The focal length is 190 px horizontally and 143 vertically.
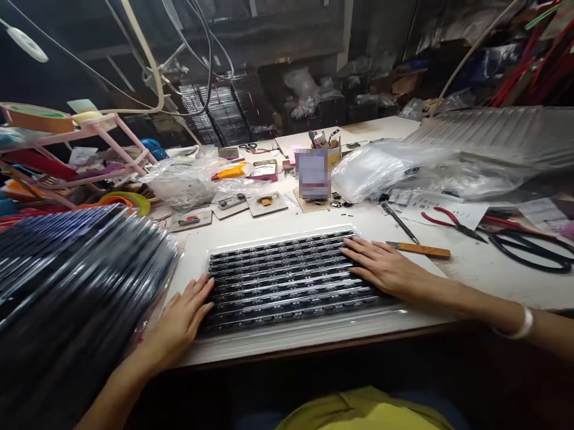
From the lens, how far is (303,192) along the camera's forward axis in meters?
0.49

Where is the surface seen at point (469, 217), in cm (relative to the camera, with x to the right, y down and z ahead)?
(38.8, 0.6, 40.9)

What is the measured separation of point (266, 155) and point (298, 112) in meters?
1.76

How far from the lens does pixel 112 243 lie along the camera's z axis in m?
0.30

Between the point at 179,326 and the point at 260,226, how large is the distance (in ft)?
0.96

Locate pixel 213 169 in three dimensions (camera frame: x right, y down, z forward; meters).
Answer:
(-0.253, -0.209, 0.630)

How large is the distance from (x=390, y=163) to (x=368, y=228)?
0.23m

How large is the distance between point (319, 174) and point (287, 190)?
14.4cm

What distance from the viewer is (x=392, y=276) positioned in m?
0.27

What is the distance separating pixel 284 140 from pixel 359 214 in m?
0.73

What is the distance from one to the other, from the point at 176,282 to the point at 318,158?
498 mm

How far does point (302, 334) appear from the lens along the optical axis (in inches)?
10.47

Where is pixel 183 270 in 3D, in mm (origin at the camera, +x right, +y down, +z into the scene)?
(-223, 159, 396)

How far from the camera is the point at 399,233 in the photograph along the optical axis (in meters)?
0.41

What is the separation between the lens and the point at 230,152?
95.5 cm

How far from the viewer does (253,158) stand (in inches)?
35.44

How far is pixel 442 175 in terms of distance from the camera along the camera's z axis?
49.8 cm

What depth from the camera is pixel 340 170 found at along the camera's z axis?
587 millimetres
